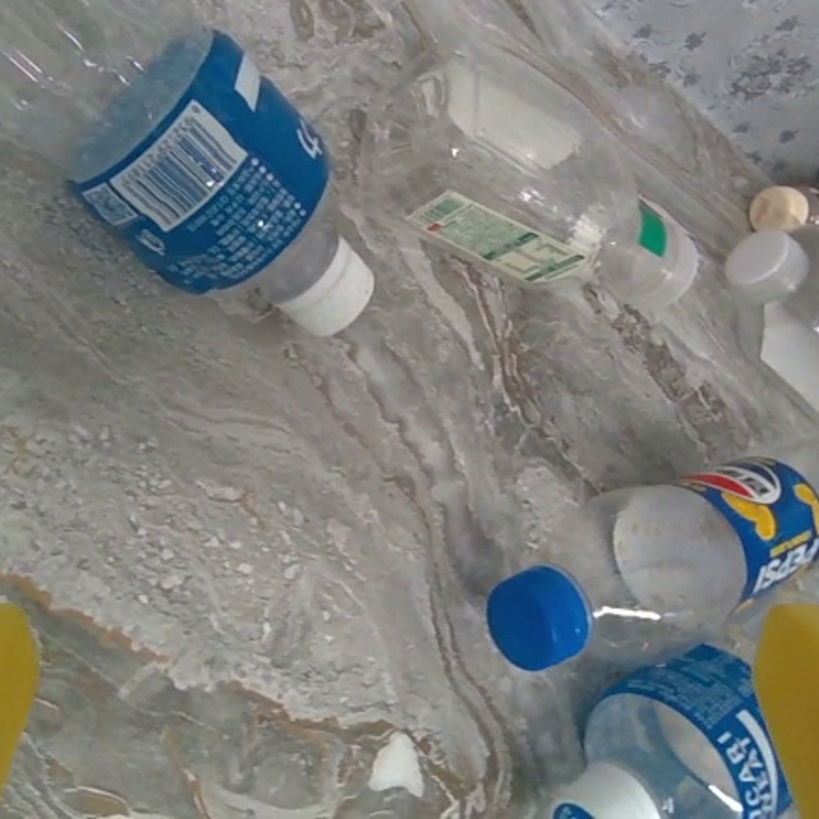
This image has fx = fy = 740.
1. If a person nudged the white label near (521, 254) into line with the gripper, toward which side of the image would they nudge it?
Left
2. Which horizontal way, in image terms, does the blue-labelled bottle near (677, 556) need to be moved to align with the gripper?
Left
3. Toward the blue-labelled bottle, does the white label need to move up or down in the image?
Down
